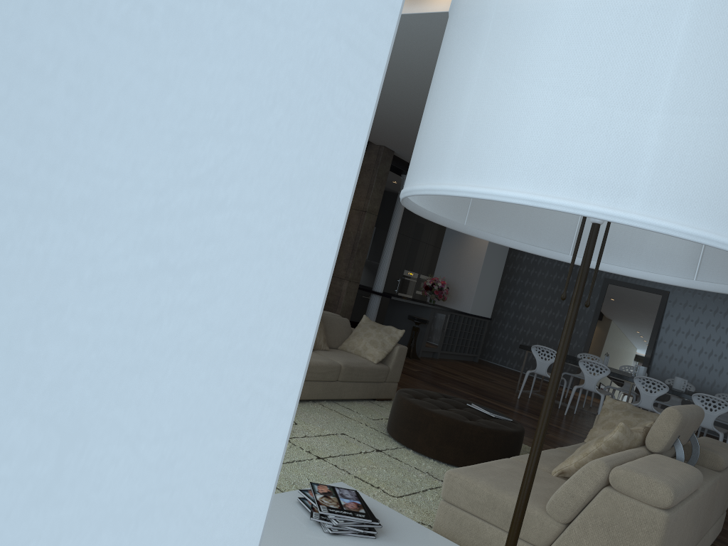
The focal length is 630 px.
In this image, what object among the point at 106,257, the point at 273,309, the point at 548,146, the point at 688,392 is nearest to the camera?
the point at 106,257

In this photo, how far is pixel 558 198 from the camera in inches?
31.7

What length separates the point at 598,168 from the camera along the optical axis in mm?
793

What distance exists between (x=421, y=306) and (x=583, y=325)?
3.66 m

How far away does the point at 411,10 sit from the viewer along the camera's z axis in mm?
4306

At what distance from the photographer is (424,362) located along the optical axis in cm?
1047

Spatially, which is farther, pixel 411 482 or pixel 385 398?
pixel 385 398

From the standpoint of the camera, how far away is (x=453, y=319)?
460 inches

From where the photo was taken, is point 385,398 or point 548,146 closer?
point 548,146

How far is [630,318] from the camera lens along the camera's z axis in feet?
39.3

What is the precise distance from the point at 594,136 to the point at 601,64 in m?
0.09

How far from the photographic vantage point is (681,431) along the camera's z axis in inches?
132

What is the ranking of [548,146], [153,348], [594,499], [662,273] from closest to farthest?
[153,348] < [548,146] < [662,273] < [594,499]

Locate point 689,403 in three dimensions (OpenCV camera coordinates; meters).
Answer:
(5.80, 2.32, 11.23)

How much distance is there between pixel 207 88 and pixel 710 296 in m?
12.7

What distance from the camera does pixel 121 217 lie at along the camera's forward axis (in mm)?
198

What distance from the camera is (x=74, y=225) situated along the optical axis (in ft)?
0.62

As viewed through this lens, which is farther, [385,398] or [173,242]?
[385,398]

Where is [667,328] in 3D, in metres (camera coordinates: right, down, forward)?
(5.60, 1.03, 11.62)

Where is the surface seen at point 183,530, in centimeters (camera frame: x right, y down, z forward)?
(-7, 10, 25)

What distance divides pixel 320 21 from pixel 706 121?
687 mm

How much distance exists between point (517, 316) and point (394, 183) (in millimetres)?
3930

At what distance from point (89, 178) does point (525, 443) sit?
638 centimetres
